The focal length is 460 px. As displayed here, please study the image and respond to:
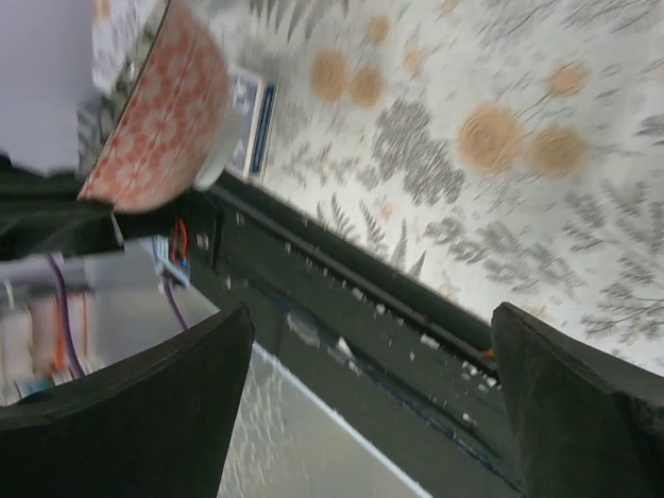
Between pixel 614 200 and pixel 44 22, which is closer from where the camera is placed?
pixel 614 200

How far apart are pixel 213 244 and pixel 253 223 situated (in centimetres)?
7.1

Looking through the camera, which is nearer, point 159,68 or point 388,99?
point 159,68

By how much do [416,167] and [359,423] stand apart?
0.725ft

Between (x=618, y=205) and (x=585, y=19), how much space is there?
98mm

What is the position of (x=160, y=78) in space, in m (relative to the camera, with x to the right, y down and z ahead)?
(-0.069, -0.070, 0.195)

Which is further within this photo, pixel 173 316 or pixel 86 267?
pixel 86 267

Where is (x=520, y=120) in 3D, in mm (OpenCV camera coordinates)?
(109, -75, 258)

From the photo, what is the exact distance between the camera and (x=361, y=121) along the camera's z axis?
13.44 inches

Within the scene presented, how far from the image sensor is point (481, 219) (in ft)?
0.931

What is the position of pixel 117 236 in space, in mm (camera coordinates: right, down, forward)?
(-214, -13, 482)

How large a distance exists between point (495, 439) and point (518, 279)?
113mm

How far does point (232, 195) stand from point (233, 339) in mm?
370

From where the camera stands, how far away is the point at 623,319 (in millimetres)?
233

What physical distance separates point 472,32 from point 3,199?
258 millimetres

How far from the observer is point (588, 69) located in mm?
228

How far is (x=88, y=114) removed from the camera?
724mm

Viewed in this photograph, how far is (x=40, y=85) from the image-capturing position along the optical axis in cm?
68.3

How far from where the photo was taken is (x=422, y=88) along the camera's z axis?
0.300m

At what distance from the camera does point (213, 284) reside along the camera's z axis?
52.4cm

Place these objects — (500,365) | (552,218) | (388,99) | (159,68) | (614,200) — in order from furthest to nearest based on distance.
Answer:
(388,99) → (552,218) → (614,200) → (159,68) → (500,365)

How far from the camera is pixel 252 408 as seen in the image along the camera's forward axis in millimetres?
507

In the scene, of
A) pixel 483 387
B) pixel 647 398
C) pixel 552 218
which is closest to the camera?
pixel 647 398
